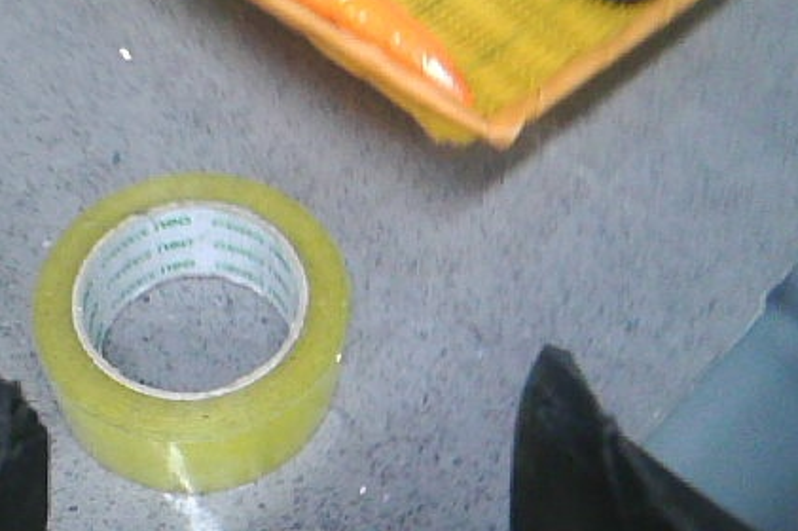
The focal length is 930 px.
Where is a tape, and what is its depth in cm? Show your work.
Pixel: (192, 224)
Edges: (159, 489), (215, 175)
Size in the image = √((215 - 159)² + (489 - 175)²) = 319 px
Actual size ≈ 11.7 cm
Distance = focal length · actual size / size in the image = 930 · 11.7 / 319 = 34.1 cm
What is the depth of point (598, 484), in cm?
9.4
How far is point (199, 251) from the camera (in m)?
0.37
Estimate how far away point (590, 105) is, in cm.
44.8
